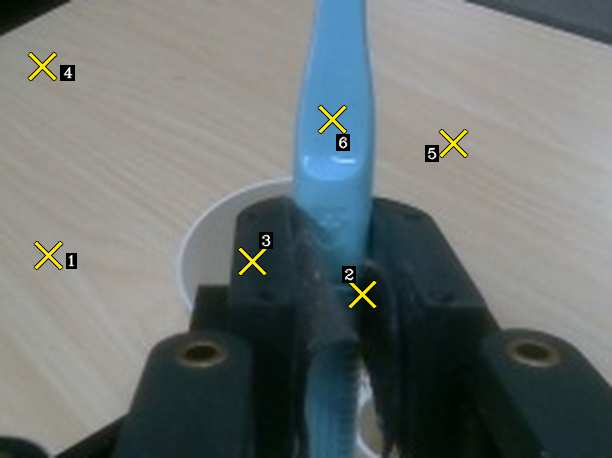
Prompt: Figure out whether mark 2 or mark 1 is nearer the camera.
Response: mark 2

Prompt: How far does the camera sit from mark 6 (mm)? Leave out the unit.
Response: 91

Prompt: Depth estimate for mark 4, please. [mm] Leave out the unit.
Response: 493

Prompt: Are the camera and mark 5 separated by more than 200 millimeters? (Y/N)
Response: Y

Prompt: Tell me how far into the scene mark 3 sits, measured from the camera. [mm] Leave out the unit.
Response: 82

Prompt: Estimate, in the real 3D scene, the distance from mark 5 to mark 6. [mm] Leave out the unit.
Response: 312

